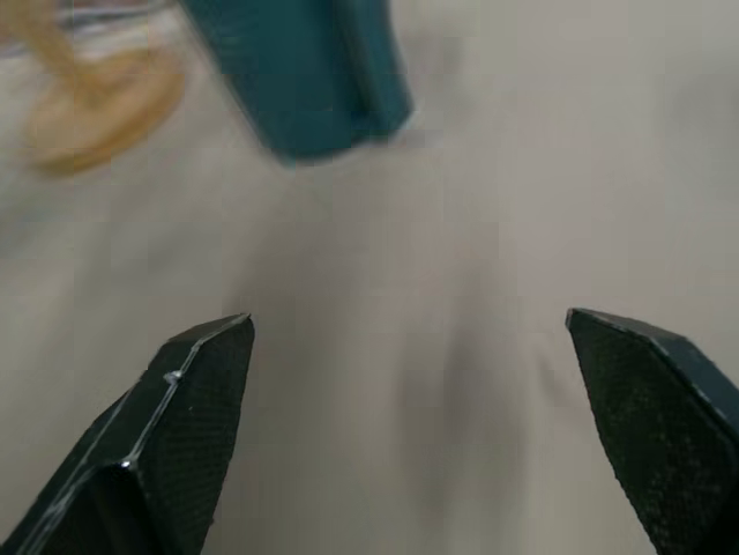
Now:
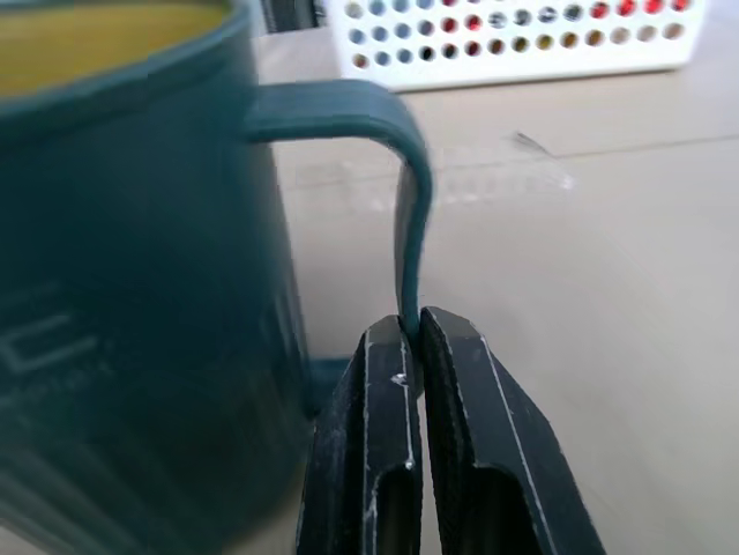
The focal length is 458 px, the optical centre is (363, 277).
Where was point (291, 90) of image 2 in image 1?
out of view
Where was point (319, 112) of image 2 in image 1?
out of view
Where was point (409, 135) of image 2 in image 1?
out of view
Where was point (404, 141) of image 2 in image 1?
out of view
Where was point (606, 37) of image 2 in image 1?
out of view
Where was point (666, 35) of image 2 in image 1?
out of view
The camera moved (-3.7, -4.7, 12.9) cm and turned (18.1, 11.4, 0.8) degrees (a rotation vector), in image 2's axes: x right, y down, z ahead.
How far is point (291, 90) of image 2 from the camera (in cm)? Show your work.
Same point in image 1: out of view, so can't triangulate
Estimated depth ≈ 7.2 cm
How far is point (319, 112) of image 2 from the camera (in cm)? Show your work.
Same point in image 1: out of view, so can't triangulate
Estimated depth ≈ 6.7 cm
